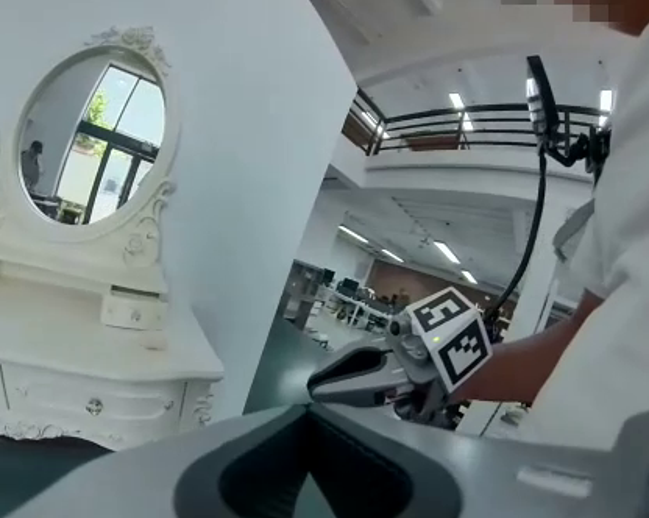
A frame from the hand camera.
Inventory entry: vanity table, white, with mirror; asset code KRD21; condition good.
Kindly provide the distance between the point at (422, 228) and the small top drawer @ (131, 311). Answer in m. Straight line: 5.11 metres.
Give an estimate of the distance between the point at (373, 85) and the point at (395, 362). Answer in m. Straight line: 4.29 metres.
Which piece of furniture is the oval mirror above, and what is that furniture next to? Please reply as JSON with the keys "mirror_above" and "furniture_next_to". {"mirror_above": "white vanity table", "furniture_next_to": "pale wall"}
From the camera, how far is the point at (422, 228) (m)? Maybe 4.85 metres.
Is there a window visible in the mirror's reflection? Yes, a large window with dark frames shows in the mirror.
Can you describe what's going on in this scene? A white vanity with an ornate oval mirror stands against a pale wall on the left. On the right, someone in a white top is holding a gripper device with black-and-white square markers on it. Behind them is a bright, open indoor space with desks, ceiling lights and an upper level with a dark railing.
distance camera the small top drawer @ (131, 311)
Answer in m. 0.48 metres, roughly.
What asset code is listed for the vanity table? The asset code listed for the vanity table is KRD21.
